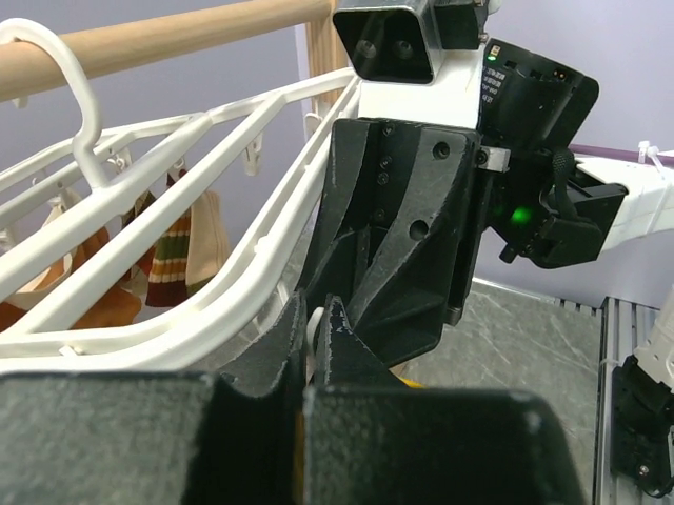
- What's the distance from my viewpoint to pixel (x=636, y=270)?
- approximately 788 mm
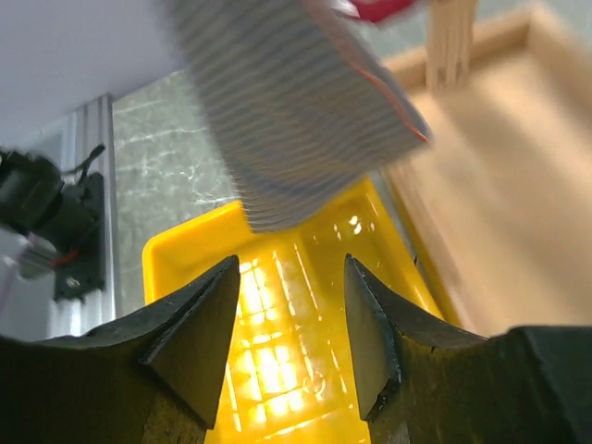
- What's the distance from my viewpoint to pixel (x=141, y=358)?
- approximately 62 mm
